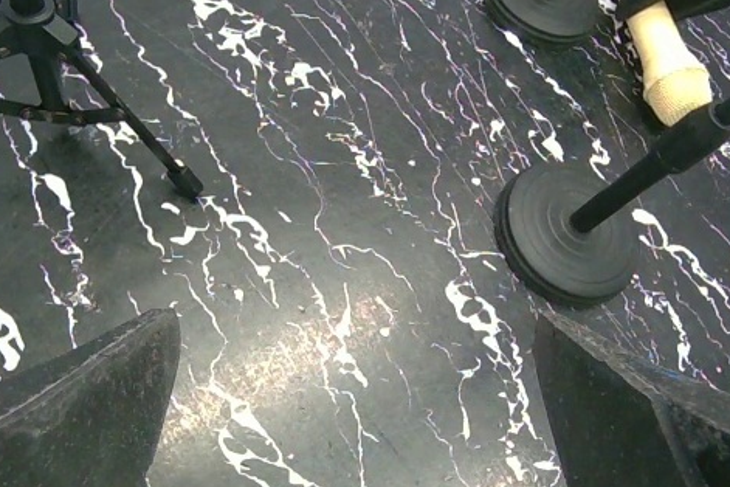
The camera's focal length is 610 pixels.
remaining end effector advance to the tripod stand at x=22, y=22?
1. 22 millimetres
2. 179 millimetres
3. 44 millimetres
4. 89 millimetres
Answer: 2
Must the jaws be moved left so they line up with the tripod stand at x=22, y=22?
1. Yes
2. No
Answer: 1
